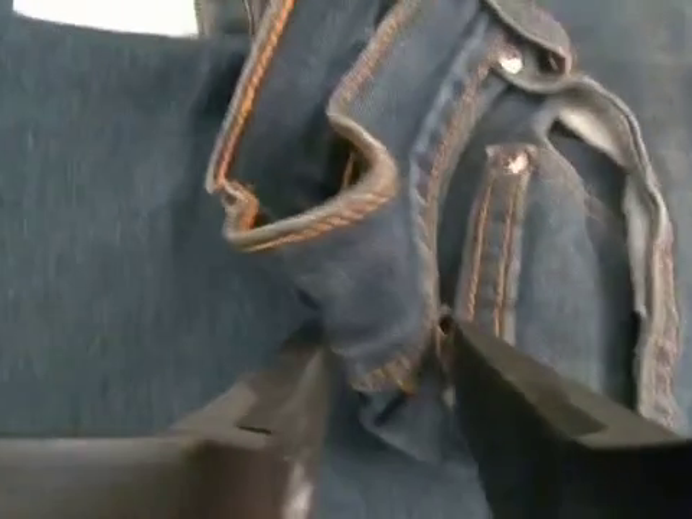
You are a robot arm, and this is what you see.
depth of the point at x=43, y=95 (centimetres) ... 11.4
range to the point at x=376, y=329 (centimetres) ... 9.6
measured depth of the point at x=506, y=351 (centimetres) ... 8.5
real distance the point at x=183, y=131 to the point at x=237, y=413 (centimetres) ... 8.2
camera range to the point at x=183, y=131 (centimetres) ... 11.9
